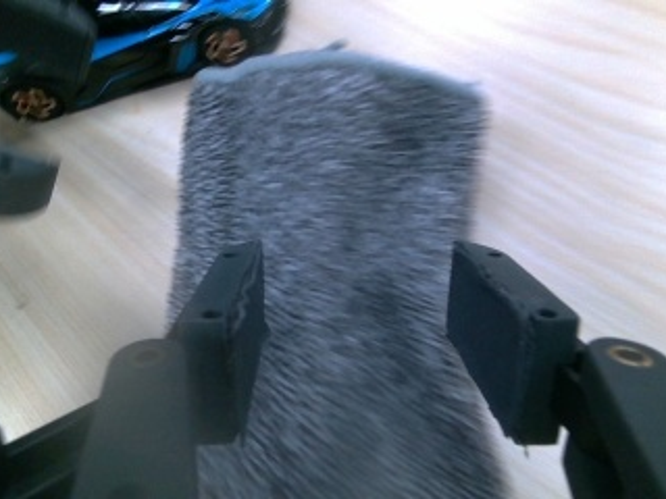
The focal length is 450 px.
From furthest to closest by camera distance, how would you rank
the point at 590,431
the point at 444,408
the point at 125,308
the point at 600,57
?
the point at 600,57
the point at 125,308
the point at 444,408
the point at 590,431

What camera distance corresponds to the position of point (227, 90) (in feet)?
0.401

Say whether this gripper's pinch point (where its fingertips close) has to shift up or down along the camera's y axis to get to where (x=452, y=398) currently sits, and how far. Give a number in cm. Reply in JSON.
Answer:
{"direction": "down", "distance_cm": 2.8}

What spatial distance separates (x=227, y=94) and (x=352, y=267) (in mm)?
58

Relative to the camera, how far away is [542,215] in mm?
159

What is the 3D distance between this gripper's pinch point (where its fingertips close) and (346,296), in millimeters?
6

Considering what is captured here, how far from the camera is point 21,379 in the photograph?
155 millimetres

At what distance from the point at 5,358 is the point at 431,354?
0.498 ft

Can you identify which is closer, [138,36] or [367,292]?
[367,292]

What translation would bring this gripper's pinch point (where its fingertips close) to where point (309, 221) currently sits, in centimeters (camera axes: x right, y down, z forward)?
(-1.1, -1.3, 0.1)

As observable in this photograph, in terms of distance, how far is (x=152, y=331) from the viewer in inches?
6.17

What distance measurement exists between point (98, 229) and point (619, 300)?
0.617 feet

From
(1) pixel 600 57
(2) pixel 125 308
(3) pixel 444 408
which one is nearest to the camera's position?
(3) pixel 444 408

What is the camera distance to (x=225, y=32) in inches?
7.55

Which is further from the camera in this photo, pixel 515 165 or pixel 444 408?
pixel 515 165

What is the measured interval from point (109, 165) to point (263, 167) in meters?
0.109

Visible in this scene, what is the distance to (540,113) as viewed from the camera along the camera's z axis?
0.177m

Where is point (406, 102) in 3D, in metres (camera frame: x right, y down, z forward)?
(0.019, -0.038, 0.119)

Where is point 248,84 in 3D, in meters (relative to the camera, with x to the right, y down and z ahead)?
(-0.022, -0.044, 0.119)

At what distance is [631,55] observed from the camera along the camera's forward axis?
0.183m

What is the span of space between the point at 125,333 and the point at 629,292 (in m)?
0.168

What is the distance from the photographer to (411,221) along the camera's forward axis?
0.118 meters

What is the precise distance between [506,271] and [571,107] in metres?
0.125

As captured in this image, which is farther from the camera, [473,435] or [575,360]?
[473,435]

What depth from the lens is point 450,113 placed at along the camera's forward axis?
125mm

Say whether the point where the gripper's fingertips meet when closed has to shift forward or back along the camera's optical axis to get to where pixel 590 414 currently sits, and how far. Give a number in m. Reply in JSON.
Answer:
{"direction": "back", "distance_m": 0.050}

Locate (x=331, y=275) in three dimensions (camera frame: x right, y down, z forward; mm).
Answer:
(0, 6, 111)
